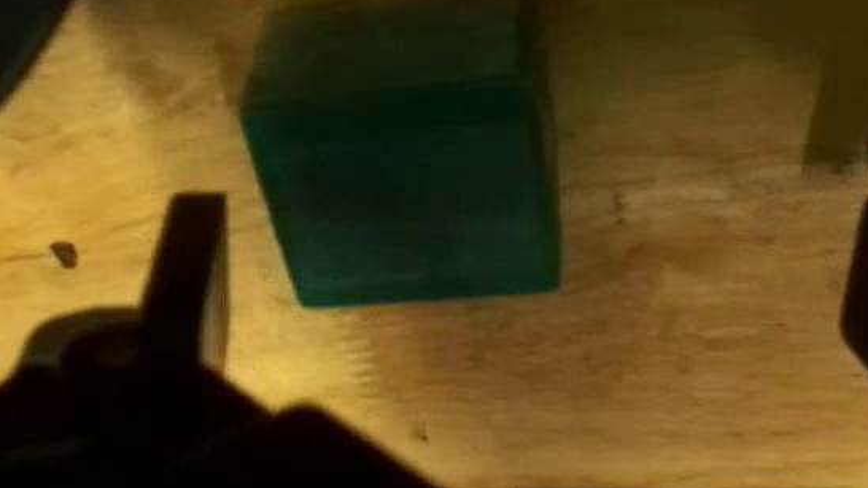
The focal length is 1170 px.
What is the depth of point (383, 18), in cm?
17.1
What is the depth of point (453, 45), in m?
0.160
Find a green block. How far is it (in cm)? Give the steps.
Position in the image: (396, 89)
Edges: (253, 162), (553, 140)
Span in pixels = sqrt((553 - 253)^2 + (162 - 140)^2) = 301 px
True span ≈ 4.1 cm
Distance = focal length * true span / span in pixels = 1170 * 4.1 / 301 = 15.9 cm
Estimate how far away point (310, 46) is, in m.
0.168
